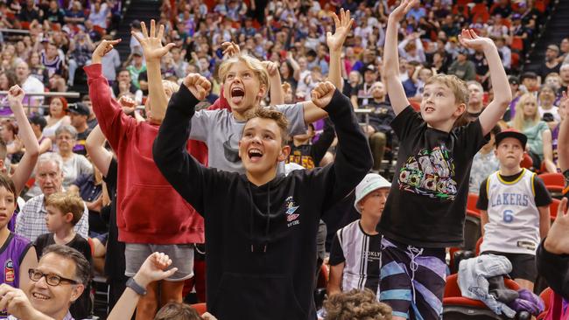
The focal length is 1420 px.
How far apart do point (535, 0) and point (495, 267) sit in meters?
22.0

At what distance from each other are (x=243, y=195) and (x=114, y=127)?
2.13 metres

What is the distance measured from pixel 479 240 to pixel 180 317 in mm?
5970

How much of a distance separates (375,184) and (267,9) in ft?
84.5

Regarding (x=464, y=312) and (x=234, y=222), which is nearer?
(x=234, y=222)

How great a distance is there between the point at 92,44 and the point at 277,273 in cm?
2517

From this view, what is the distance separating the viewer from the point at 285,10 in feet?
109

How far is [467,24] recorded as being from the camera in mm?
30119

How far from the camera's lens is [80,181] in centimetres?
1334

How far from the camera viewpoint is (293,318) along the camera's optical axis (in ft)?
18.1

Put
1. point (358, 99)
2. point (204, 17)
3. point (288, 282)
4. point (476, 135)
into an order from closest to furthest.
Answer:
point (288, 282) → point (476, 135) → point (358, 99) → point (204, 17)

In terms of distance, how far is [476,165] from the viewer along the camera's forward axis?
1371cm

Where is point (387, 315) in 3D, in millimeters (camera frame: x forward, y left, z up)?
(5505, -399, -603)

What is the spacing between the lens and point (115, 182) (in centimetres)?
903

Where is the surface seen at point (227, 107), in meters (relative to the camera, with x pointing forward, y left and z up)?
(7.85, 0.32, 0.29)

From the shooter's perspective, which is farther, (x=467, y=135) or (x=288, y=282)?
(x=467, y=135)

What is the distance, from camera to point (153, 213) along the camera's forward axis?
7.47 m

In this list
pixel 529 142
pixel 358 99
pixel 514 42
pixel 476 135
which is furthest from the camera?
pixel 514 42

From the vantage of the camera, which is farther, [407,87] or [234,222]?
[407,87]

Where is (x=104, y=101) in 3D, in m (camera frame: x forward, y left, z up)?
(7.41, 0.94, 0.30)

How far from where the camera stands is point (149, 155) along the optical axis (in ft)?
24.7

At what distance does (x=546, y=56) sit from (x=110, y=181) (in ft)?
55.5

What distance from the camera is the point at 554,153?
15.7 m
